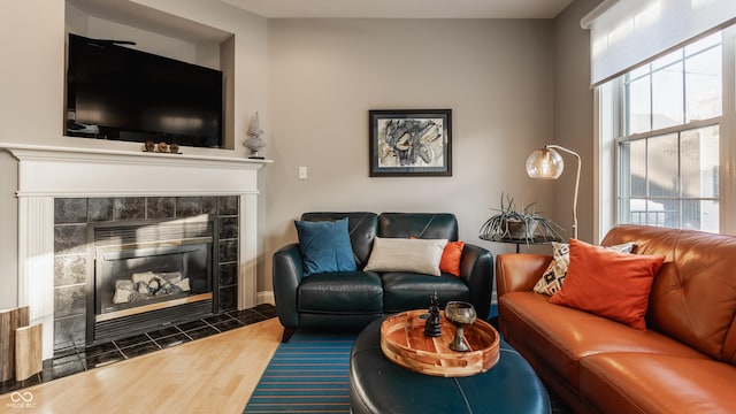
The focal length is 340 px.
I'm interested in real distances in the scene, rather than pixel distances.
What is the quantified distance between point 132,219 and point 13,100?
96 centimetres

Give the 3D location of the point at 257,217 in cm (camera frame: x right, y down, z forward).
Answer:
(-104, 10, 320)

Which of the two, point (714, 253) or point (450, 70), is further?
point (450, 70)

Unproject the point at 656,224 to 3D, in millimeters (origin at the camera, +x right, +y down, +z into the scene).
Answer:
(1875, 116, 2230)

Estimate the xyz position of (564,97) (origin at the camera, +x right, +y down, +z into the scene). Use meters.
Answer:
(1.76, -0.99, 3.08)

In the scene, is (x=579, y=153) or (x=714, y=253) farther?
(x=579, y=153)

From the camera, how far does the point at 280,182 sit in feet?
10.8

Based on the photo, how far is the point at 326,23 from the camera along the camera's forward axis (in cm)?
326

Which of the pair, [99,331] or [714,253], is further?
[99,331]

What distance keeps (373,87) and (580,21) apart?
70.3 inches

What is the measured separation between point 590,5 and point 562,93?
689 mm

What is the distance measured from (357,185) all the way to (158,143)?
1.70 meters

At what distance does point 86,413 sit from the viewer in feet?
5.37

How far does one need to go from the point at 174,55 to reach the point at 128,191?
1410 mm

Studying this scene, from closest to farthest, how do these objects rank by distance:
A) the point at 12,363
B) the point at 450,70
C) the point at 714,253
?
the point at 714,253 → the point at 12,363 → the point at 450,70

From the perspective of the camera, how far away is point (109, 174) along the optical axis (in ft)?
7.90

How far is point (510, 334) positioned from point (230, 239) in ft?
7.65

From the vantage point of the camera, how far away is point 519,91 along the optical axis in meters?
3.28

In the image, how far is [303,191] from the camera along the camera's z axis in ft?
10.8

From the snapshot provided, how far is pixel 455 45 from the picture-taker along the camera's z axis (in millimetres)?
3277

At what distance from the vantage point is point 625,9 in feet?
7.54

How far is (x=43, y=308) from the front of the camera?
2.17 m

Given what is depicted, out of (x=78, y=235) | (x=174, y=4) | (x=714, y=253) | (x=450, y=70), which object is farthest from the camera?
(x=450, y=70)
